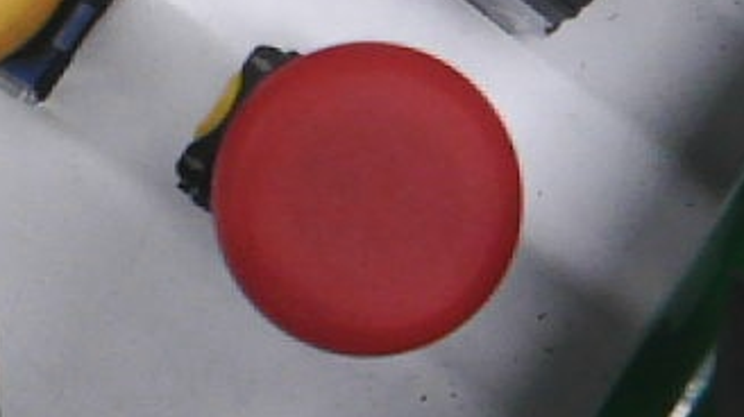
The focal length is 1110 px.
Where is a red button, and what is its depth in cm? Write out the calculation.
Pixel: (366, 177)
Edge pixels: (367, 44), (367, 354)
Size in the image = 354 − 44 = 310 px
Physical size ≈ 3.7 cm
Depth = focal length × physical size / size in the image = 1110 × 3.7 / 310 = 13.2 cm
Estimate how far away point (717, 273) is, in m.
0.15
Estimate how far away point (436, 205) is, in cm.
13.4
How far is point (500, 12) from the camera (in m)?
0.20
